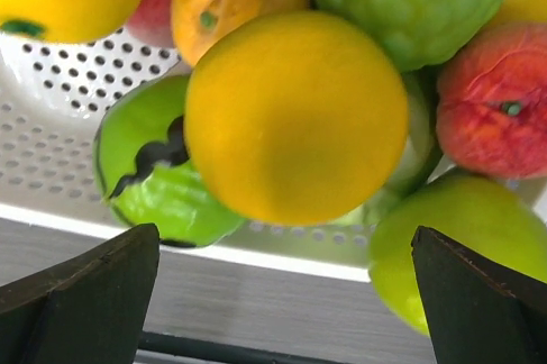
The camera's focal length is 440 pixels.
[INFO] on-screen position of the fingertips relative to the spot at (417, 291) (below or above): above
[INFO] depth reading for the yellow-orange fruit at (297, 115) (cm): 14
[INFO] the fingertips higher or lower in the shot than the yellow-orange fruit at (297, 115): lower
